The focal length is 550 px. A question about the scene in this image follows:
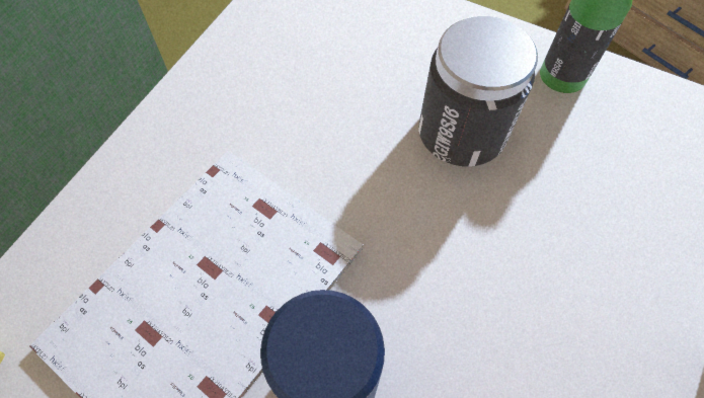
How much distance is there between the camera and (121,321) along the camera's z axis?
405mm

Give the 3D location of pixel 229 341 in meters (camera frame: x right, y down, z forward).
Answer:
(-0.090, 0.105, 0.399)

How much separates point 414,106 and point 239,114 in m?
0.16

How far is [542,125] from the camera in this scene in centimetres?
50.2

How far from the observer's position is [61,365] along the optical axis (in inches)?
15.33

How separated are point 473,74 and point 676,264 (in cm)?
22.2

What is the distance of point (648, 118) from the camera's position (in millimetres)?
506

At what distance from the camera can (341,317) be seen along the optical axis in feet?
0.96

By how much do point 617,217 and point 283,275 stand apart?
276 mm

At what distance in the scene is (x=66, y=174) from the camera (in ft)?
3.11

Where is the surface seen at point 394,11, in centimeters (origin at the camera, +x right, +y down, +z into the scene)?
(4.4, -19.3, 56.8)

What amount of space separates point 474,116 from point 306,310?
20.5cm

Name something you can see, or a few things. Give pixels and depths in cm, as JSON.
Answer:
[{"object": "book", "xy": [193, 306], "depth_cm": 41.1}, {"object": "bottle", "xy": [591, 22], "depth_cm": 44.5}, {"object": "jar", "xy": [476, 89], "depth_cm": 39.1}, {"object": "can", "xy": [323, 360], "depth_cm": 28.3}]

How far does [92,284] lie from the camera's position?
16.51 inches

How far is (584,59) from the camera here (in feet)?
1.57
